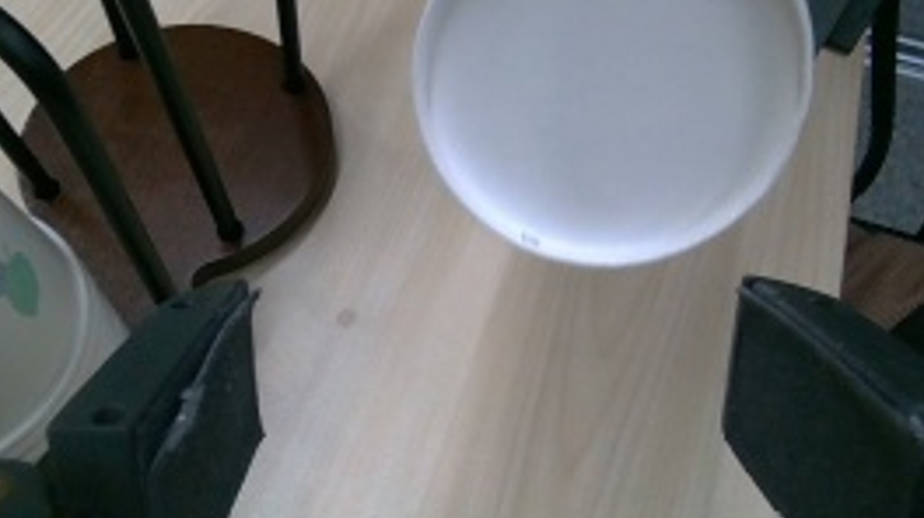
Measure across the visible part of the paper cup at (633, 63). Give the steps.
Real size ≈ 5.3 cm
Edges: (414, 63), (810, 63)
Size in the image = 810 − 414 = 396 px
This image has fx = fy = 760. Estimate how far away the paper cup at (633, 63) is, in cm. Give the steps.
Depth = focal length × real size / size in the image = 760 × 5.3 / 396 = 10.2 cm
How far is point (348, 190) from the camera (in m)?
0.265
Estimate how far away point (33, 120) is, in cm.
26.2
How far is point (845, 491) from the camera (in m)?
0.076
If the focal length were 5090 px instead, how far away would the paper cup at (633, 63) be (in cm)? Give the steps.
Depth = focal length × real size / size in the image = 5090 × 5.3 / 396 = 68.1 cm
